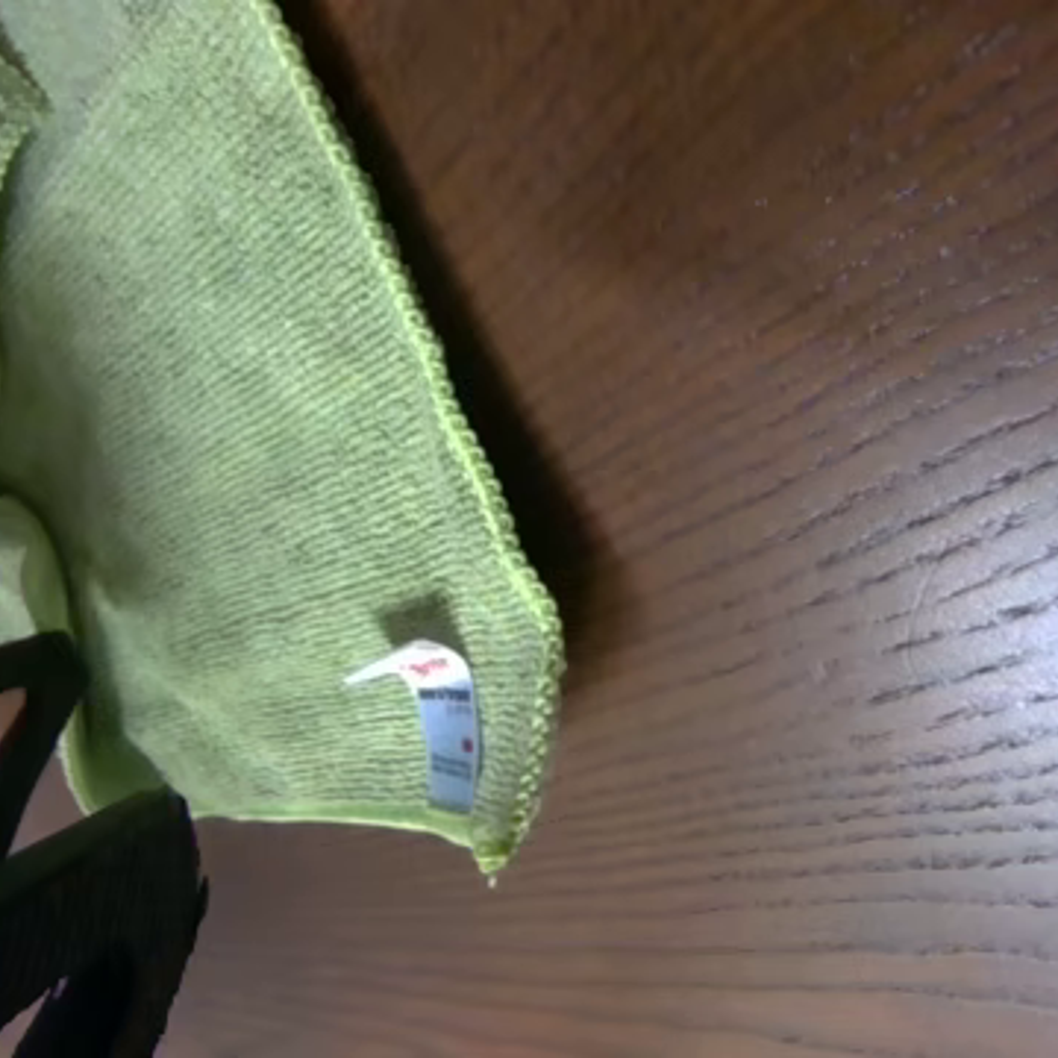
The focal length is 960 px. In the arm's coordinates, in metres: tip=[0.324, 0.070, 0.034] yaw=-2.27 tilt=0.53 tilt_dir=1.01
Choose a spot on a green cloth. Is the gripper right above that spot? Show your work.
Green cloth: pixel (45, 186)
Where the gripper would land: (825, 639)
Gap right in the picture ≈ -0.158 m
Gap up in the picture ≈ 0.048 m
Picture right, in the arm's axes = (cos(yaw), sin(yaw)) = (cos(-2.27), sin(-2.27)) = (-0.644, -0.765)
Picture up, in the arm's axes = (-sin(yaw), cos(yaw)) = (0.765, -0.644)
Move = gap right × picture right + gap up × picture up = -0.158 × (-0.644, -0.765) + 0.048 × (0.765, -0.644) = (0.138, 0.090) m
New position = tip + move = (0.324, 0.070) + (0.138, 0.090) = (0.462, 0.160) m
Distance to move = √(0.138² + 0.090²) = 0.165 m
Lined up (within 0.02 m)? 0.165 ≥ 0.02, so no
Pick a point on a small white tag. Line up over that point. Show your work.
Small white tag: pixel (430, 665)
Where the gripper would land: (825, 639)
Gap right in the picture ≈ -0.072 m
Gap up in the picture ≈ -0.031 m
Picture right, in the arm's axes = (cos(yaw), sin(yaw)) = (cos(-2.27), sin(-2.27)) = (-0.644, -0.765)
Picture up, in the arm's axes = (-sin(yaw), cos(yaw)) = (0.765, -0.644)
Move = gap right × picture right + gap up × picture up = -0.072 × (-0.644, -0.765) + (-0.031) × (0.765, -0.644) = (0.023, 0.075) m
New position = tip + move = (0.324, 0.070) + (0.023, 0.075) = (0.347, 0.145) m
Distance to move = √(0.023² + 0.075²) = 0.078 m
Already lined up (within 0.02 m)? 0.078 ≥ 0.02, so no
